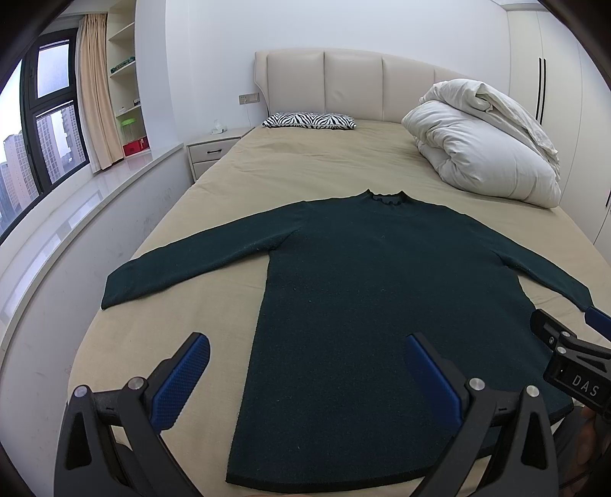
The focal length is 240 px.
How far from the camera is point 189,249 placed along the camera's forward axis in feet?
1.181

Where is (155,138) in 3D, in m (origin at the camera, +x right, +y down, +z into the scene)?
(-1.281, -1.070, 1.483)

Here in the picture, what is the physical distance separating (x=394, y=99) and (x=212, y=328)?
1.780 metres

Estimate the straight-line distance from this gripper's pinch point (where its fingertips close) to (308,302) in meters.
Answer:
0.147

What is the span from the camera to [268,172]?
0.619 m

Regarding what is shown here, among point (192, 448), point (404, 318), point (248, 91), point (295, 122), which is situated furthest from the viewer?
point (248, 91)

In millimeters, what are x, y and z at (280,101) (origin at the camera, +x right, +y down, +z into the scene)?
(-180, -1204, 1433)

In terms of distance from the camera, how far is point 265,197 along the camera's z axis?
1.625 feet

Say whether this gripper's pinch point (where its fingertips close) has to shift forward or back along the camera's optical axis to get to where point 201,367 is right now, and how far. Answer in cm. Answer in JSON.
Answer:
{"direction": "back", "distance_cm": 2.9}

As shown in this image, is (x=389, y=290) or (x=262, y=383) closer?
(x=262, y=383)

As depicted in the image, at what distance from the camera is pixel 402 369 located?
0.682 feet

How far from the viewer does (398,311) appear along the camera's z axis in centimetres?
26.2

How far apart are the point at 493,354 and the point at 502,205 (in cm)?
55.1

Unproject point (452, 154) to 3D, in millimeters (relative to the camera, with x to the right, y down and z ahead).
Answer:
(438, -324, 540)

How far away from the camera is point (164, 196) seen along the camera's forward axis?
1.325 meters

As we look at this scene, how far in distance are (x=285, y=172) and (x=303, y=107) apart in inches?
48.06

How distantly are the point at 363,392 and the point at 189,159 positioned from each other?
188.4 centimetres

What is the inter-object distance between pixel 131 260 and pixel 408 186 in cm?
65.9

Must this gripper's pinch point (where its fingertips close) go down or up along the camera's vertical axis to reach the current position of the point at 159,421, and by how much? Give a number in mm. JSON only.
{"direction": "down", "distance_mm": 22}

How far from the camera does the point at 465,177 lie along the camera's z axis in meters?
0.526

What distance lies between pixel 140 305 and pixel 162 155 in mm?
1407

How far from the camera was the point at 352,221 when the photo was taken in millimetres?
407

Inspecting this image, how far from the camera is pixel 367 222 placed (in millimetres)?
405

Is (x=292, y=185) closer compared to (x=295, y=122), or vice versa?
(x=292, y=185)

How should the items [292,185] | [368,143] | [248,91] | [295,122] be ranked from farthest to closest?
[248,91]
[295,122]
[368,143]
[292,185]

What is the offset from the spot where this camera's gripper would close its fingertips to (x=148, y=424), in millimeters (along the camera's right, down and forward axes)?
(-48, 15, -84)

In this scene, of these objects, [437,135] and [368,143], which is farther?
[368,143]
